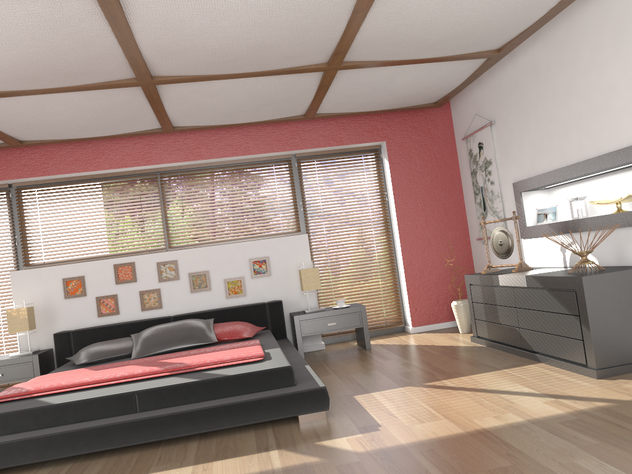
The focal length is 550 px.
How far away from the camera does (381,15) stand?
11.1 feet

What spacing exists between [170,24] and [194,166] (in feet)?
9.13

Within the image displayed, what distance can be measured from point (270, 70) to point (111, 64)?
1.12 m

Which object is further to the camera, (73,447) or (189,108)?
(189,108)

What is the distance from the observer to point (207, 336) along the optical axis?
15.4 ft

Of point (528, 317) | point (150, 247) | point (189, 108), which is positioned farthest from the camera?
point (150, 247)

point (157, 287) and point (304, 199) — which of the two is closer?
point (157, 287)

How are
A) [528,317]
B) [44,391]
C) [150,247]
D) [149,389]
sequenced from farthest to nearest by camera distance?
[150,247]
[528,317]
[44,391]
[149,389]

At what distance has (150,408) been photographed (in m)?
3.15

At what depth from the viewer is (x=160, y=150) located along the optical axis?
561cm

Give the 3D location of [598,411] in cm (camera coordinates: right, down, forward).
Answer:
(138, 85, 268)

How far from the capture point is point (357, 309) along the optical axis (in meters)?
5.25

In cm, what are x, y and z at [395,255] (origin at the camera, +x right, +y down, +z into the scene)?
(89, 21, 612)

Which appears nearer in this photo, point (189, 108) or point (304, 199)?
point (189, 108)

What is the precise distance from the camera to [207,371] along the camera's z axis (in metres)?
3.49

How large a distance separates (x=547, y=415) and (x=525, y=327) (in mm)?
1350

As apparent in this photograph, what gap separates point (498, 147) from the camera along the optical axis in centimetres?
518

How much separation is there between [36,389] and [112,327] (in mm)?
1751

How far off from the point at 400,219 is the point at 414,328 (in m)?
1.18

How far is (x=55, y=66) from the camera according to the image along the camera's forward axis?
342 cm

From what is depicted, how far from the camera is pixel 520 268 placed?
4435 millimetres

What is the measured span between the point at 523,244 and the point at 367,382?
208 cm

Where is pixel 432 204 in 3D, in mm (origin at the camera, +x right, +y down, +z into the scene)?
(1275, -355, 6001)
